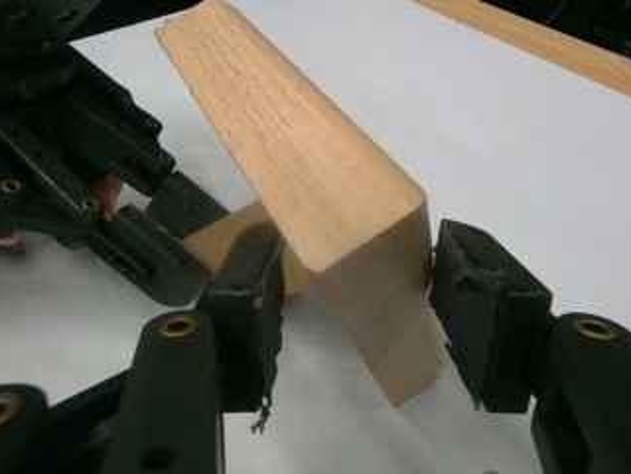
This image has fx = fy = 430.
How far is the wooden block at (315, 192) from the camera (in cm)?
8.7
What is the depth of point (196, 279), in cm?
15.9
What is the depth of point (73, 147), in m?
0.188
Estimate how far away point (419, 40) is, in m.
0.384
